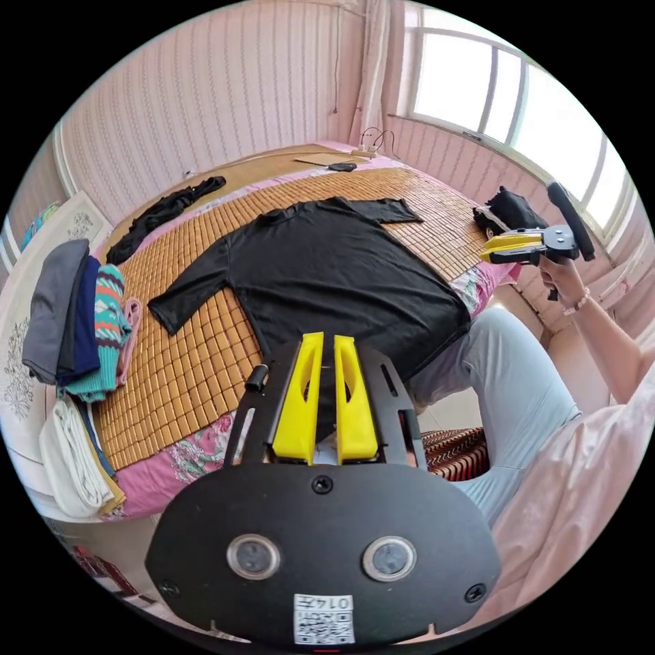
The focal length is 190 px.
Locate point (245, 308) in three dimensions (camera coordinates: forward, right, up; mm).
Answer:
(381, -178, 55)

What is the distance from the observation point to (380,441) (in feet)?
0.203

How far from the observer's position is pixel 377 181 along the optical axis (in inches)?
29.60

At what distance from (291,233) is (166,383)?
51.1cm

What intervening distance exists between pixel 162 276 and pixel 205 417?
1.571ft

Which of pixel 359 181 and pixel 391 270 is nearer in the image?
pixel 391 270

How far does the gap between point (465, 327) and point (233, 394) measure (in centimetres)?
53.3

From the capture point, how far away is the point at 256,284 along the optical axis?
414 millimetres

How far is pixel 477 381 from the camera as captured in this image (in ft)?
1.176

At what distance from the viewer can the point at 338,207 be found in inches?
22.67

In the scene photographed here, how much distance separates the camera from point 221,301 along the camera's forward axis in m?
0.402

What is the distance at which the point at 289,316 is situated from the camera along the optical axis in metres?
0.373

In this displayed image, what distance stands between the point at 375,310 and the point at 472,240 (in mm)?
553

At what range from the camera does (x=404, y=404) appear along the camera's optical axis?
0.075m

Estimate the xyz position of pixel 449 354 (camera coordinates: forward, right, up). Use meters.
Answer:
(0.461, 0.324, -0.055)

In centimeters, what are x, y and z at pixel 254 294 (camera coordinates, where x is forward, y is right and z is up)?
(40.2, -16.7, 8.8)

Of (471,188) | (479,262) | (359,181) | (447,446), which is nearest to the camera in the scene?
(447,446)

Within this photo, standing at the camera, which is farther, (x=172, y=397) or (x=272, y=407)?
(x=172, y=397)

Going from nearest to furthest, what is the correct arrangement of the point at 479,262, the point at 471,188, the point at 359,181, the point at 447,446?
the point at 447,446
the point at 479,262
the point at 359,181
the point at 471,188

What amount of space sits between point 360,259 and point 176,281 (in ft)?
1.668

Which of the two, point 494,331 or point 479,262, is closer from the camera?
point 494,331

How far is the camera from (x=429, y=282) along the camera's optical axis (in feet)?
1.398

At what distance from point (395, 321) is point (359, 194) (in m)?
0.620
